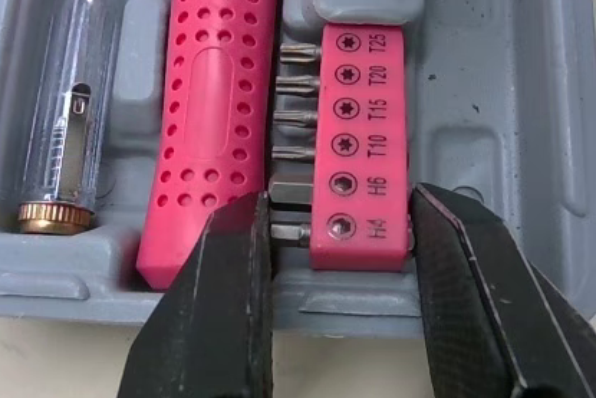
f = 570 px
<question>If the slim screwdriver at (69, 121) were nudged slightly to the right from the camera's view, would the slim screwdriver at (69, 121) and the pink plastic bit strip at (359, 221) end up further apart or closer together? Format: JSON</question>
<answer>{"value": "closer together"}</answer>
<question>Which direction, left or right, would a camera pan that heads toward the slim screwdriver at (69, 121)? Format: JSON</question>
<answer>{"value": "left"}</answer>
